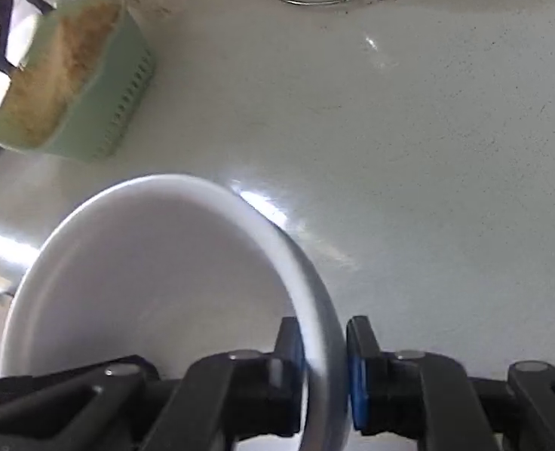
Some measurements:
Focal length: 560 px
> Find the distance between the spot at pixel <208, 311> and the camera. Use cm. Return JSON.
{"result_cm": 17.6}
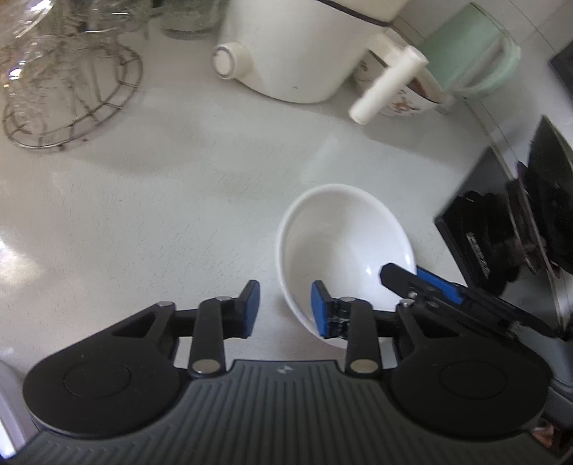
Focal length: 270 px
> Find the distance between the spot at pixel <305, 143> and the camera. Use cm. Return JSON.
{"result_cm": 26.7}
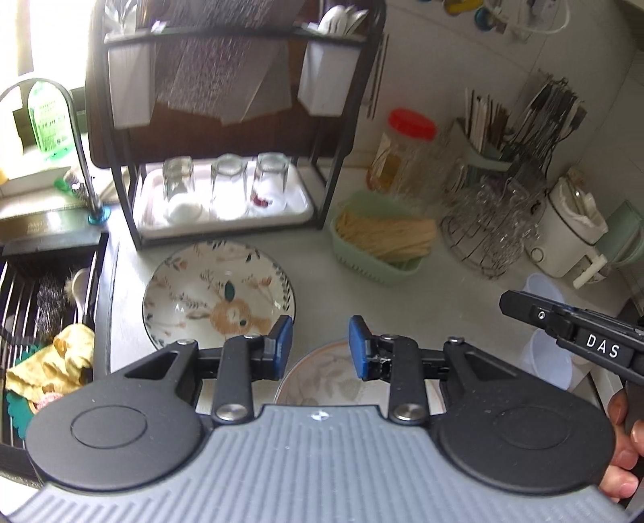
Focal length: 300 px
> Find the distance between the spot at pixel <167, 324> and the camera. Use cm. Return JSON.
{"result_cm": 31.8}
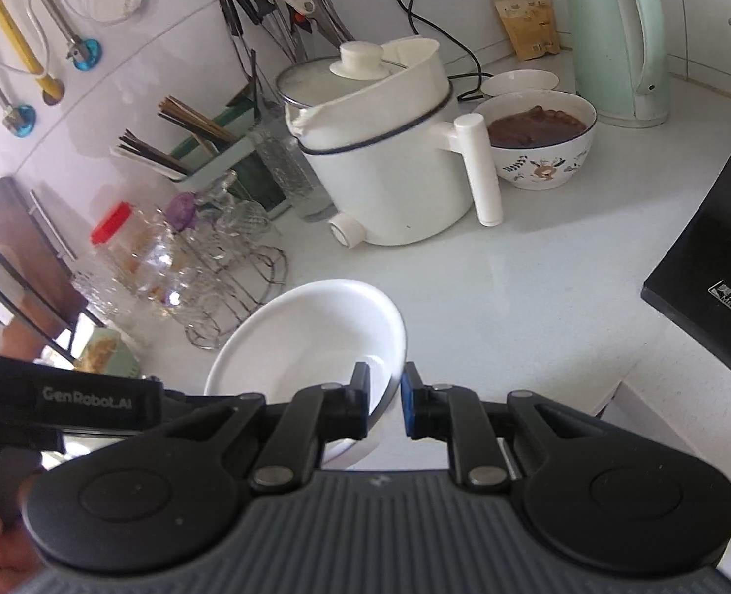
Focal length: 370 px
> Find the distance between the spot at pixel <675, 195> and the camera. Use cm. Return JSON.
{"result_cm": 27.5}
